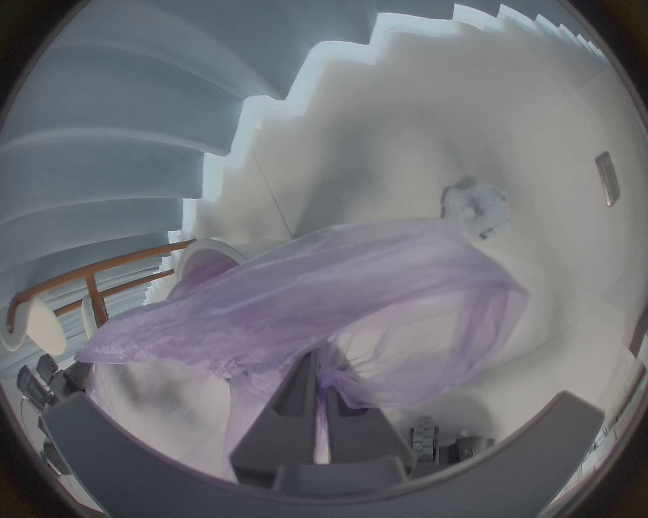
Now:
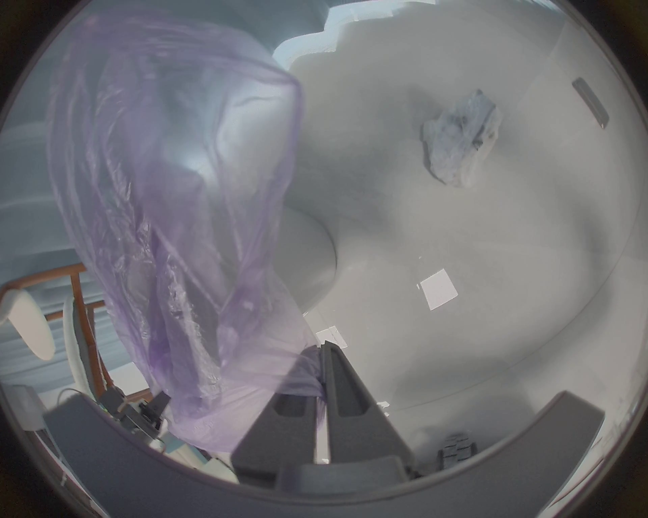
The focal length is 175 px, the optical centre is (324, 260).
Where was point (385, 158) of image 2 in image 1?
[408, 212]
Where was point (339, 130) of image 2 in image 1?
[371, 172]
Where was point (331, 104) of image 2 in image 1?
[368, 140]
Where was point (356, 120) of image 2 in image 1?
[389, 167]
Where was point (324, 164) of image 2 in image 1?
[353, 202]
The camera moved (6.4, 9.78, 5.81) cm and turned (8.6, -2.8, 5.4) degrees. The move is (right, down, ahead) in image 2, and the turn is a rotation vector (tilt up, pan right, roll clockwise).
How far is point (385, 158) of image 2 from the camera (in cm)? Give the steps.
Match in image 1: (408, 212)
Lens distortion: too large to triangulate
Depth ≈ 23.5 cm
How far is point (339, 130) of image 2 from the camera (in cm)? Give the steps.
Match in image 1: (371, 172)
Lens distortion: too large to triangulate
Depth ≈ 25.8 cm
